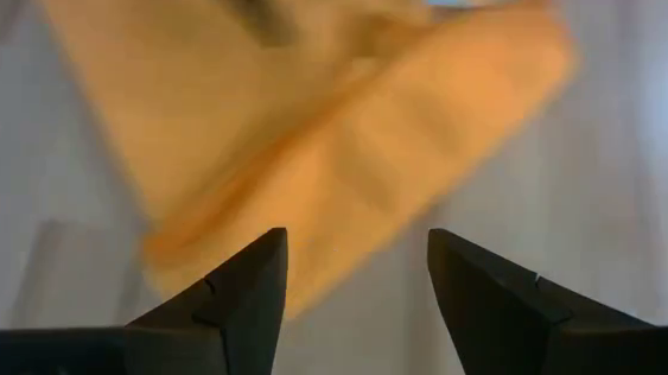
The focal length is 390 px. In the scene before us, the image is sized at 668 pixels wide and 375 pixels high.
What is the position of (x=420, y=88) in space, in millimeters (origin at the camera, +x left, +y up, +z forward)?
(-37, 43, 166)

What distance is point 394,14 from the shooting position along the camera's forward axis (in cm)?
19.3

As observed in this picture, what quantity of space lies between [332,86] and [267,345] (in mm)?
130

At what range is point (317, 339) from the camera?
166 millimetres

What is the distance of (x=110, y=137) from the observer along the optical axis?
17.8cm

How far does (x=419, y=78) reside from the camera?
16.5 centimetres

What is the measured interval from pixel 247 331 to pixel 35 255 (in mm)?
155

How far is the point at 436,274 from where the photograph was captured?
0.339ft

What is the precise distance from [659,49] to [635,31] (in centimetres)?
1.5

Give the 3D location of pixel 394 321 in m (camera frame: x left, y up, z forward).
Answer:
(-0.026, -0.058, 0.169)

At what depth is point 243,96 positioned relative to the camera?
0.184 meters

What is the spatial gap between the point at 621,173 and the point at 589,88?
1.81 inches

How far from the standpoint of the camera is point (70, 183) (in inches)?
6.92

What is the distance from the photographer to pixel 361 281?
0.564 ft

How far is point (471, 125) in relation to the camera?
16.8 cm

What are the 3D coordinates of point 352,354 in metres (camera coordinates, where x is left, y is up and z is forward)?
(-0.008, -0.072, 0.166)

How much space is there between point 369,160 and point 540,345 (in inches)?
4.48

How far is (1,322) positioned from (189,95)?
12.6 cm
